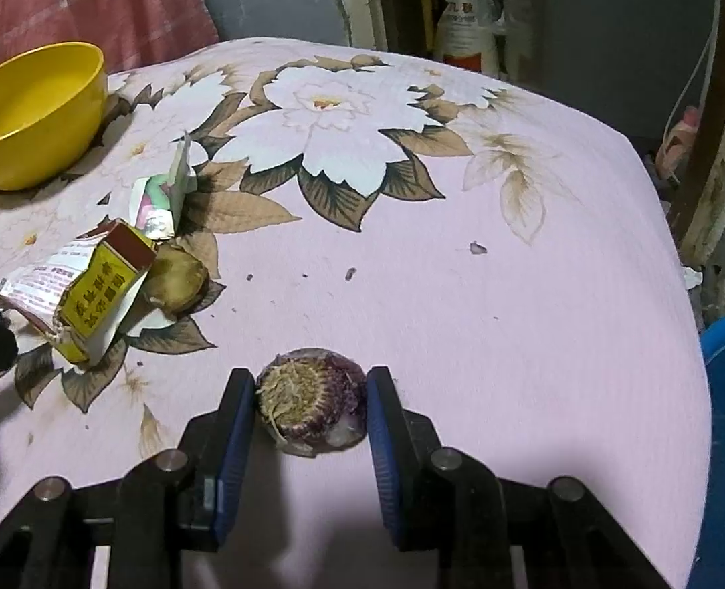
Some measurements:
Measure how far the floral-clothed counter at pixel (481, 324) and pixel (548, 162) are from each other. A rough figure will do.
Around 10 centimeters
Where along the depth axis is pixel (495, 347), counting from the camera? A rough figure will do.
Around 13 centimeters
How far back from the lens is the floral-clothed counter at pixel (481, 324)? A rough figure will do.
Around 13 centimeters
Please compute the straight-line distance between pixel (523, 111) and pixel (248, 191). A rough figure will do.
Around 16 centimeters
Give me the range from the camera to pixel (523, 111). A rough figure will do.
Around 20 centimeters
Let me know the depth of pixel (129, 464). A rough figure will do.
Around 11 centimeters
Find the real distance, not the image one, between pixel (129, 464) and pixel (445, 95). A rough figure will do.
Around 22 centimeters
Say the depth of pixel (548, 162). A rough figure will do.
Around 17 centimeters
